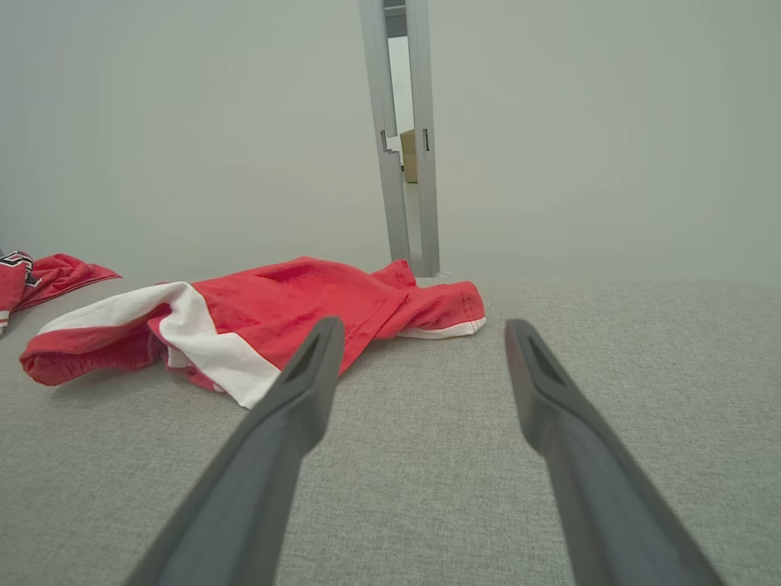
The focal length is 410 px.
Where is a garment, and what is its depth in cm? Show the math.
Position in the image: (223, 327)
Edge pixels: (32, 377), (478, 295)
Apparent span = sqrt((478 - 32)^2 + (377 - 295)^2) = 453 px
Actual span ≈ 35.7 cm
Depth = focal length * actual span / apparent span = 410 * 35.7 / 453 = 32.3 cm
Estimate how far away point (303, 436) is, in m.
0.080
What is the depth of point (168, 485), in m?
0.240
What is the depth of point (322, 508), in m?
0.222
